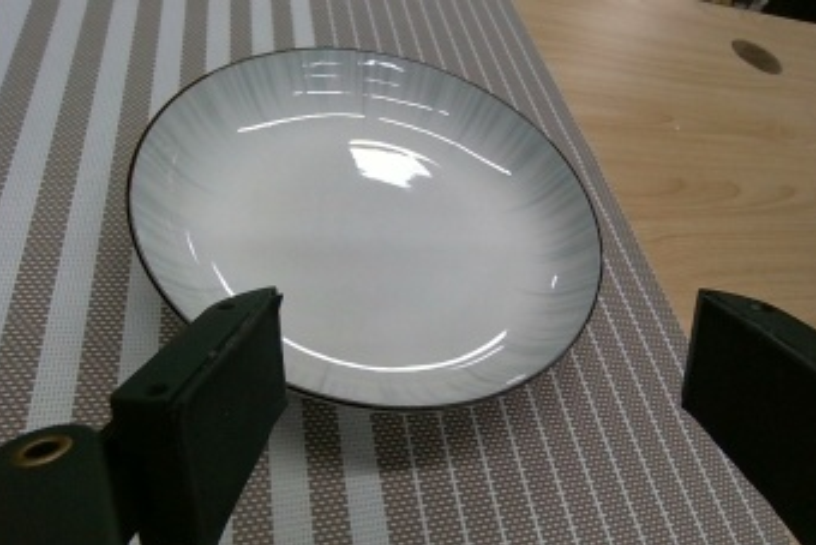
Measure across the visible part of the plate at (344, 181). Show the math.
Real size ≈ 17.1 cm
Opposite edges: (173, 101), (563, 350)
Size in the image = √((563 − 173)² + (350 − 101)²) = 463 px
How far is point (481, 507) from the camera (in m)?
0.17
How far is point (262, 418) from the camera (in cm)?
8.7
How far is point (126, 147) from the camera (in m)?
0.21
